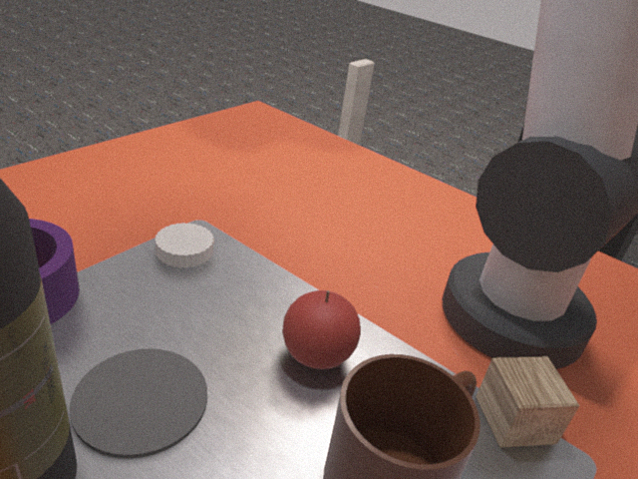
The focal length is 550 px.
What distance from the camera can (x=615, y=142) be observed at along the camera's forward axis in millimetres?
394

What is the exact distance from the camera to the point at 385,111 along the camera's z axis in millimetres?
2825

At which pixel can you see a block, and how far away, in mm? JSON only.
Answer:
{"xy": [525, 401], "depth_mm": 380}

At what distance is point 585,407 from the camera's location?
44.7cm

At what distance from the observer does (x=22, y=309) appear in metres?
0.247

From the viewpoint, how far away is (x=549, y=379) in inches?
15.79

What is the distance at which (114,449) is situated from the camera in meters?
0.357

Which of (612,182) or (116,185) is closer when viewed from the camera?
(612,182)

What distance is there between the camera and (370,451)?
0.296 metres

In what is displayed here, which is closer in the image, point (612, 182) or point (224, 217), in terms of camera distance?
point (612, 182)

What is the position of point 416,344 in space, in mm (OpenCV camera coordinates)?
(86, 93, 483)

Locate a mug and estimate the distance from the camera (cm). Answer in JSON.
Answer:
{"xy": [403, 421], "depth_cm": 38.9}

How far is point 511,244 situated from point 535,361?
9.2 cm

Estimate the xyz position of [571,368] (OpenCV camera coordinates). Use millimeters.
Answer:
(224, 114, 483)

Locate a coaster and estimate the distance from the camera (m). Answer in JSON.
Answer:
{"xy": [139, 403], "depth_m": 0.389}

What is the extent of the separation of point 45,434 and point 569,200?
0.368 metres

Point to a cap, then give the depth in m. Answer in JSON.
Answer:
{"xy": [183, 244], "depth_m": 0.535}

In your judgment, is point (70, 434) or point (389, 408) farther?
point (389, 408)

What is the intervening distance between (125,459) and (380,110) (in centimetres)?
263.9

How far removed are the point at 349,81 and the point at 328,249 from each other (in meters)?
1.136

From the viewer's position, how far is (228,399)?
0.407 metres
